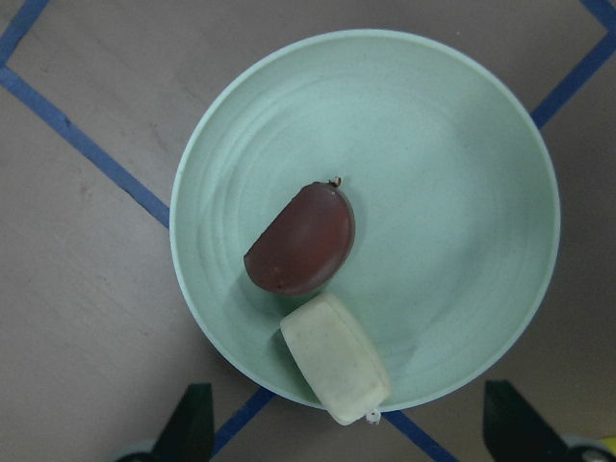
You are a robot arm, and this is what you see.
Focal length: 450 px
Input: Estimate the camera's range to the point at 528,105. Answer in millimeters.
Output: Depth: 237 mm.
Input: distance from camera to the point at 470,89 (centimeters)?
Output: Maybe 22.0 cm.
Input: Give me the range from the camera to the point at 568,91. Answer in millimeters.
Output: I'd say 236 mm.
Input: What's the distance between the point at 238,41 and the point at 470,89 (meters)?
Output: I'd say 0.122 m.
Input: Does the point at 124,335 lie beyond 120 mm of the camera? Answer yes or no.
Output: yes
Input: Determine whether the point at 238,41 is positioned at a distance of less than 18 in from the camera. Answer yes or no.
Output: yes
